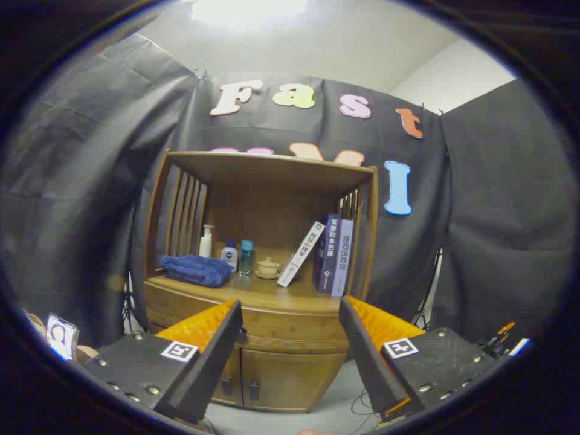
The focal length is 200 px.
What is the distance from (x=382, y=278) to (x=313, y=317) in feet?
1.85

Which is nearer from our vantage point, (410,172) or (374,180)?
(374,180)

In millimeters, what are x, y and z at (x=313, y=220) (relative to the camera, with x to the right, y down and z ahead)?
(93, 15, 771)

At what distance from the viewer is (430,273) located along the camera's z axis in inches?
33.07

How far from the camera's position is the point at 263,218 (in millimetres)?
769

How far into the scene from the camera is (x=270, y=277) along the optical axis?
2.081ft

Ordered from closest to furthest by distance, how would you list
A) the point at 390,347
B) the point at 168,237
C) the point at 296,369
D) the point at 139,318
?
1. the point at 390,347
2. the point at 296,369
3. the point at 168,237
4. the point at 139,318

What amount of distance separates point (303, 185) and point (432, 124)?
3.606 ft

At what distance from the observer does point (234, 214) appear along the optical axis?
0.77m

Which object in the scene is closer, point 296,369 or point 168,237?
point 296,369

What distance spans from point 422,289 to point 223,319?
1.13 m

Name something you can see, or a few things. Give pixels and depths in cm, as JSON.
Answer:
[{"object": "wooden cabinet", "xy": [263, 338], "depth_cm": 36.4}]

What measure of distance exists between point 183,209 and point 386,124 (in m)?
1.09

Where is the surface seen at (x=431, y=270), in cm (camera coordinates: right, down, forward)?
(76.4, 31.9, 83.4)

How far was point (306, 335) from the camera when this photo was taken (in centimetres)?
37.0

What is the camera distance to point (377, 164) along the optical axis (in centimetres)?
85.8

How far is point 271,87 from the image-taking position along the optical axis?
0.93 m

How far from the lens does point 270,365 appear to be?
0.36 m
